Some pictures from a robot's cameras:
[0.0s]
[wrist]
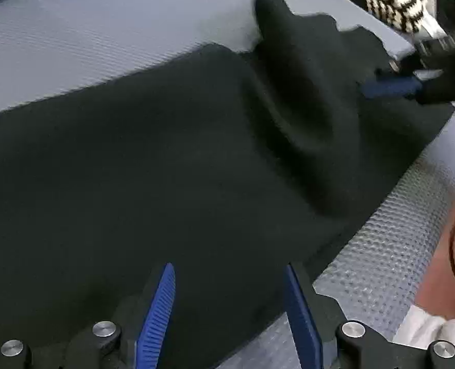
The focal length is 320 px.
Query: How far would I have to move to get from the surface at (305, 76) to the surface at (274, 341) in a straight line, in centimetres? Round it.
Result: Around 20 centimetres
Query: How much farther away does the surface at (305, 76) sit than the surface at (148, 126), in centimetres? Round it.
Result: Around 4 centimetres
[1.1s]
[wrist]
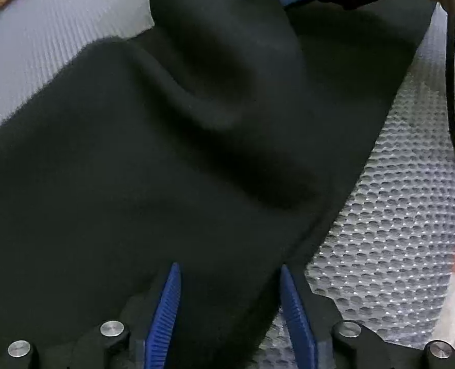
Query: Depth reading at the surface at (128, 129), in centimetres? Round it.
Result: Around 16 centimetres
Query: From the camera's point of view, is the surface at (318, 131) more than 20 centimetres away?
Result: No
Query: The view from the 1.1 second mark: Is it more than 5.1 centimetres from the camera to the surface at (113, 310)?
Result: Yes
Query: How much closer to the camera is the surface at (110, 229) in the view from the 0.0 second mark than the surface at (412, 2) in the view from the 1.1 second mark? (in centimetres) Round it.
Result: 7 centimetres
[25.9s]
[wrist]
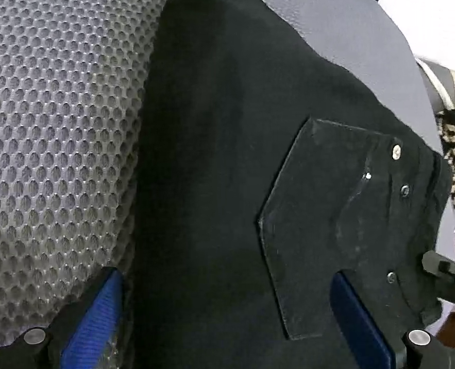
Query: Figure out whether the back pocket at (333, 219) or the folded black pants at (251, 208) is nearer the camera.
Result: The folded black pants
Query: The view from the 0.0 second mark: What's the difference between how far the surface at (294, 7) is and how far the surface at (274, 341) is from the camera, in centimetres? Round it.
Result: Around 24 centimetres
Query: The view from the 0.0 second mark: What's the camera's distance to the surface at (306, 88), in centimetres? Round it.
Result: Around 24 centimetres
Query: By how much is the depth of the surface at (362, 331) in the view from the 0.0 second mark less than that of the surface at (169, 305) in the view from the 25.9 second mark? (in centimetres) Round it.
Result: 4 centimetres
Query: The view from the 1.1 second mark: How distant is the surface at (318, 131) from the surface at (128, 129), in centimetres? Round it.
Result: Around 10 centimetres
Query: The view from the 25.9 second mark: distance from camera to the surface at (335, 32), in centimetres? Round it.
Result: Around 31 centimetres
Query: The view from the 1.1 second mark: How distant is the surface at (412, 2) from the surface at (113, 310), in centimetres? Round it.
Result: Around 35 centimetres
